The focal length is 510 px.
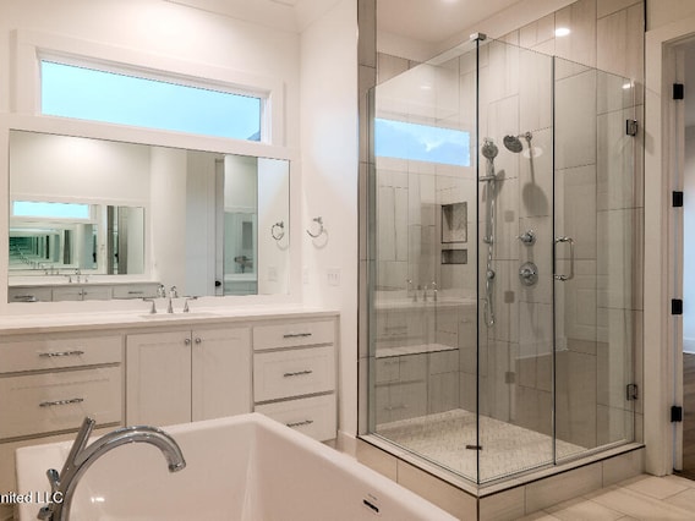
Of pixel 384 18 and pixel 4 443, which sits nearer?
pixel 4 443

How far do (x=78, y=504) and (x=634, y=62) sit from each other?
3.39 metres

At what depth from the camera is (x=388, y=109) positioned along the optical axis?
3.14 m

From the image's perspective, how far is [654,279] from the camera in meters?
2.88

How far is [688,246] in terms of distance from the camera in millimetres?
6357

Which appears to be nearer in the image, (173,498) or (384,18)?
(173,498)

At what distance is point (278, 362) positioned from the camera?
3.15 m

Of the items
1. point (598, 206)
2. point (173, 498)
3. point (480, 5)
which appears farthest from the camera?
point (480, 5)

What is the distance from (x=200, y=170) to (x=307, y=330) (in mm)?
1344

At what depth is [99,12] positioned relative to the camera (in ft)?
10.5

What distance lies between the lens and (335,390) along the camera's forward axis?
3.35 meters

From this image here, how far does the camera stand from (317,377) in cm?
329

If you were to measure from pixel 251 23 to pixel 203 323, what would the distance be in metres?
2.22

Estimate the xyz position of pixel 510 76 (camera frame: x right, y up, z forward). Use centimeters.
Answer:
(94, 106, 296)

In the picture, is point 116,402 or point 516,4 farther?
point 516,4

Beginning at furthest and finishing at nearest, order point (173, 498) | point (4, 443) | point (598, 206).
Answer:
point (598, 206) > point (4, 443) > point (173, 498)

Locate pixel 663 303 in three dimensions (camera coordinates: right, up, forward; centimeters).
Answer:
(175, -24, 285)

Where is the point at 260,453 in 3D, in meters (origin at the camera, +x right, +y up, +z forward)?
(-0.33, -0.73, 1.95)

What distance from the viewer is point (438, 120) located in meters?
2.93

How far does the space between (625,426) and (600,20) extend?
237 cm

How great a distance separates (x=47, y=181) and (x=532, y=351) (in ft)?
9.98

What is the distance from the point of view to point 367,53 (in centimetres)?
327

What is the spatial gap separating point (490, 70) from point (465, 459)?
205 centimetres
